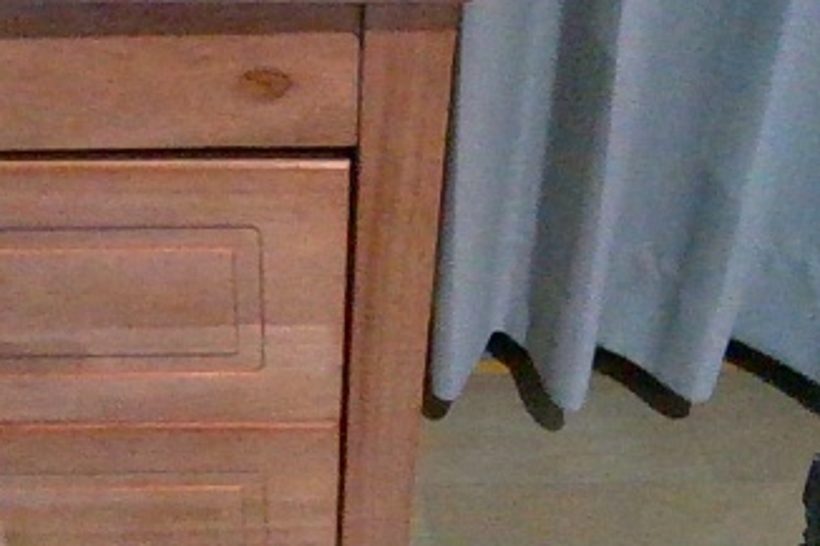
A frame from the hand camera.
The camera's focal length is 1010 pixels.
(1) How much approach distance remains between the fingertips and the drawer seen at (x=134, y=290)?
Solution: Approx. 33 centimetres
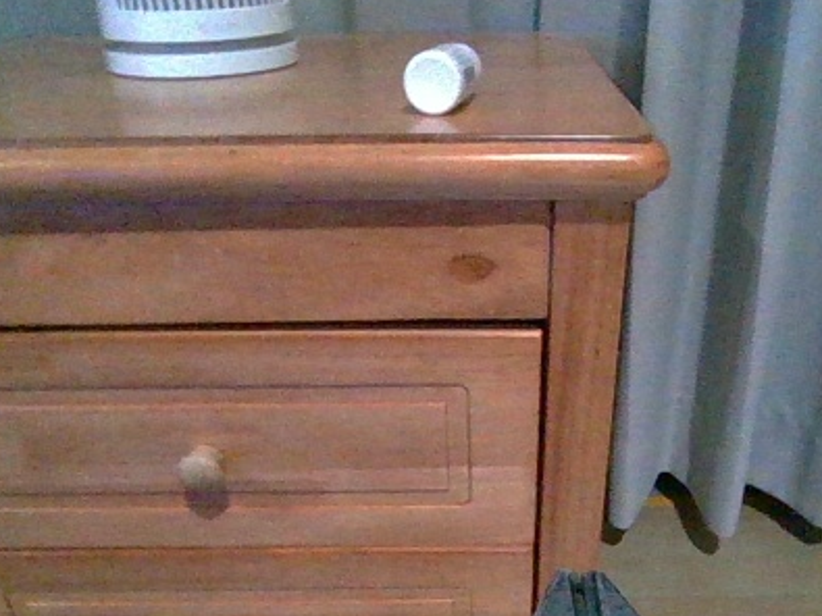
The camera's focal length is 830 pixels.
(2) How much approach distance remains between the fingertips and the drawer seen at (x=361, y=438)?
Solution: Approx. 33 centimetres
